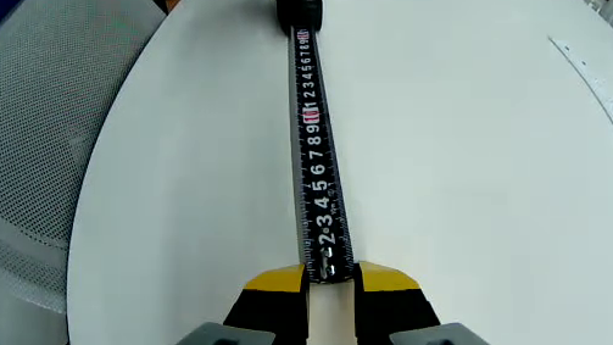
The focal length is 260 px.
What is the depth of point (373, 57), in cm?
21.3
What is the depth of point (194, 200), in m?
0.150
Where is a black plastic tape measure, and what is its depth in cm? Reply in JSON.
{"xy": [324, 234], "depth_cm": 11.6}
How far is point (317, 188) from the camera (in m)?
0.132
